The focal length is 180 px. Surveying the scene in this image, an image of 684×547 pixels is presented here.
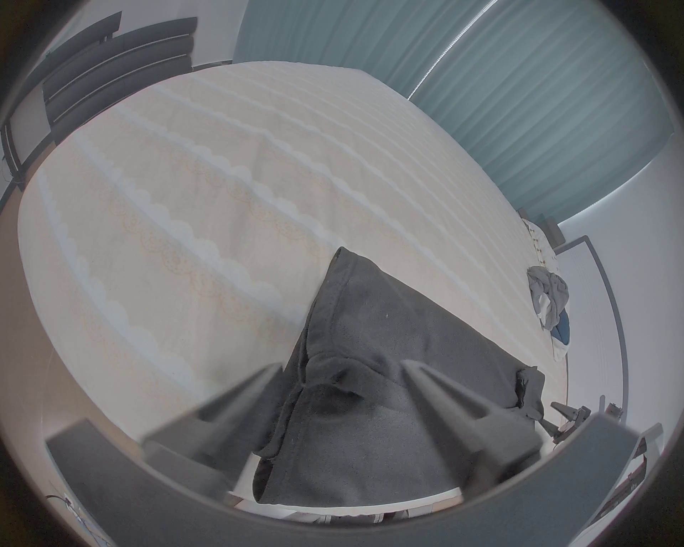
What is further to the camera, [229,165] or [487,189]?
[487,189]

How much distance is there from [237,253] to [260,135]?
0.17m

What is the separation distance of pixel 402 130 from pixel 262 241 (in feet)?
1.67

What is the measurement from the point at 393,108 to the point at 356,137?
1.443ft

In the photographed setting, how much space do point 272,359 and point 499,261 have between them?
1.680 feet

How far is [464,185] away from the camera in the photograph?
1.501ft

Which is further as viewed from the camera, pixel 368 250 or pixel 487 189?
pixel 487 189

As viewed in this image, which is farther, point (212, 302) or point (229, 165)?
point (229, 165)

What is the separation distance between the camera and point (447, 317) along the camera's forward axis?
0.20 m

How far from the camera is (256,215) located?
147mm

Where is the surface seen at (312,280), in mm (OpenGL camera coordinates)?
(-23, -5, -150)

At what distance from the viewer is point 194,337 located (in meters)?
0.10

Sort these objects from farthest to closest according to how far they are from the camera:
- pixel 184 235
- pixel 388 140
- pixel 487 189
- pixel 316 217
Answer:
pixel 487 189 → pixel 388 140 → pixel 316 217 → pixel 184 235

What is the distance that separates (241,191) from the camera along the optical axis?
0.15 m

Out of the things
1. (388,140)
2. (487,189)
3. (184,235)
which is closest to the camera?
(184,235)

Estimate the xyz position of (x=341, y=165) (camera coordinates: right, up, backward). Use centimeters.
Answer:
(0.1, 14.5, -22.5)

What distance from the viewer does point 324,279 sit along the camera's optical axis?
0.15 metres

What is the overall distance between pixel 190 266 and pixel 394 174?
30.2 centimetres

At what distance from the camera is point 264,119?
201mm

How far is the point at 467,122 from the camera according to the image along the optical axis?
913 mm

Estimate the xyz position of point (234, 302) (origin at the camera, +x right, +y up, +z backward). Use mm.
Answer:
(-74, -20, -117)

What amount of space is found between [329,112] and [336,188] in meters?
0.22

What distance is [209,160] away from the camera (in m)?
0.14
